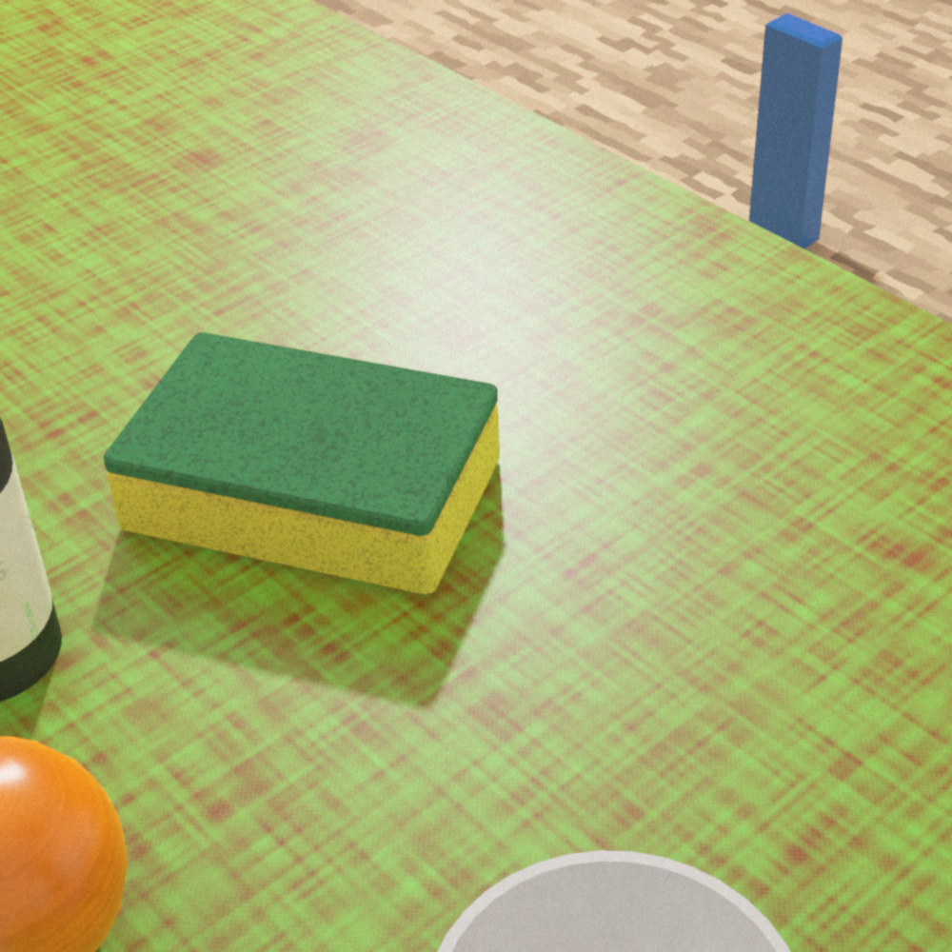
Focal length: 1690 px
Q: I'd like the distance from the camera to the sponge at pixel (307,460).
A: I'd say 0.498 metres.
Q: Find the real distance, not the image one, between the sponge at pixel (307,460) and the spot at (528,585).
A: Just about 0.075 metres.
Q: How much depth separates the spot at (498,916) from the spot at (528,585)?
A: The spot at (528,585) sits 0.104 metres further back.
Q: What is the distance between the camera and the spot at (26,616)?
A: About 0.462 metres.
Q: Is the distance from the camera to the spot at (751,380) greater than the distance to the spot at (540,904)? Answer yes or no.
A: Yes.
